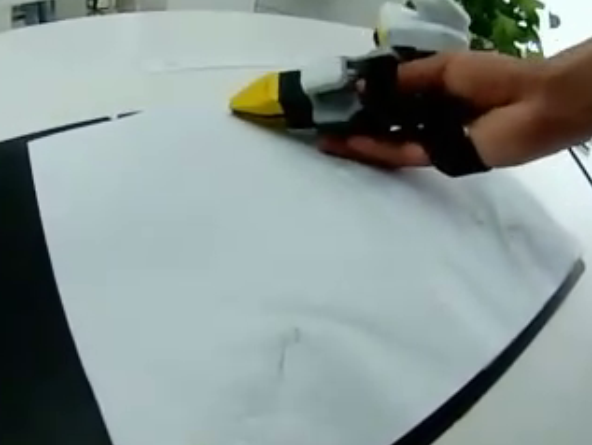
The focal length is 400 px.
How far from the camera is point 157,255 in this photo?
0.585 ft

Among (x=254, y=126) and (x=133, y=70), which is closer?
(x=254, y=126)

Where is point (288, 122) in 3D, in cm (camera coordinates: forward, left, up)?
(29.4, 0.4, 7.6)

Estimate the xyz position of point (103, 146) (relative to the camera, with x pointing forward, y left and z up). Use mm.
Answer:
(255, 134, 58)

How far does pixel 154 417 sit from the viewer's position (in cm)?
11.5

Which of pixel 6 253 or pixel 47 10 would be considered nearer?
pixel 6 253

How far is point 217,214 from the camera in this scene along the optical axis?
212mm

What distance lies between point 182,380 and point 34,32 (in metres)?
0.846

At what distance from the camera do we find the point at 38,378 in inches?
4.52

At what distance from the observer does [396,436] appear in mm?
129

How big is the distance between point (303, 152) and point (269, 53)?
37.7 cm

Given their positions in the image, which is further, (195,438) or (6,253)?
(6,253)

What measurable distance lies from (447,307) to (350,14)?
10.178 feet

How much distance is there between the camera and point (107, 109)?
315 mm

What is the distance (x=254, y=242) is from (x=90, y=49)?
0.503 metres

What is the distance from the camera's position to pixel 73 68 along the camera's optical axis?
0.417 metres

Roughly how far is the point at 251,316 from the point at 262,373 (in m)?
0.027

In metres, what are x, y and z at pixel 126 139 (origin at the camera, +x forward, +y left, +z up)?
(0.267, 0.122, 0.065)

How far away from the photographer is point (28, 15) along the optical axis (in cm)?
321.8

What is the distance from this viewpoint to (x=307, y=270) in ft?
0.620

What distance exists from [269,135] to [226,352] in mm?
199

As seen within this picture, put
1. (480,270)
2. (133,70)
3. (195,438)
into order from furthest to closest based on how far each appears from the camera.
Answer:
(133,70) > (480,270) > (195,438)

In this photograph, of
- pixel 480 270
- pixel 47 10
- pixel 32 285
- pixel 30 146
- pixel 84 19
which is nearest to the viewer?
pixel 32 285
